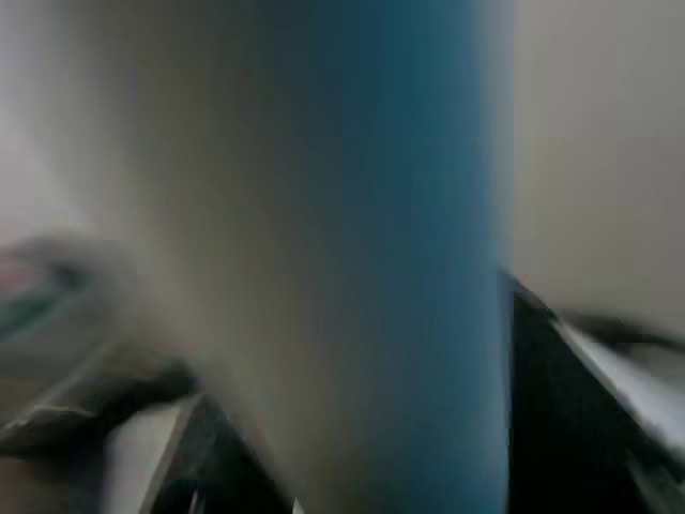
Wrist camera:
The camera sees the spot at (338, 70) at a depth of 1.8 in.
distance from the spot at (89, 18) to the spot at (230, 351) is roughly 2.9 in
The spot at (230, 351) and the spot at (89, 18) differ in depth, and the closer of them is the spot at (230, 351).
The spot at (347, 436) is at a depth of 2.5 in.
